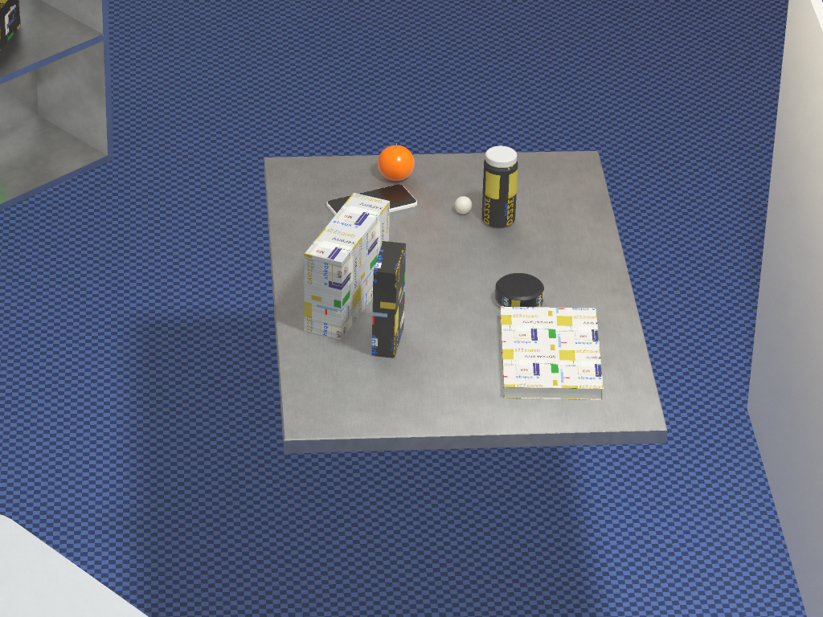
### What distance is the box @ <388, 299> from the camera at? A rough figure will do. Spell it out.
Five hundred fifteen centimetres

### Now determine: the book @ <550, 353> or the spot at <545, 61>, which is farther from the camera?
The spot at <545, 61>

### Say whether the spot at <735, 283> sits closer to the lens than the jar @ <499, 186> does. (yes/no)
No

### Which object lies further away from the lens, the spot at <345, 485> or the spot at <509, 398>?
The spot at <345, 485>

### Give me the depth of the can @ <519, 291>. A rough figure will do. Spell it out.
Five hundred thirty-three centimetres

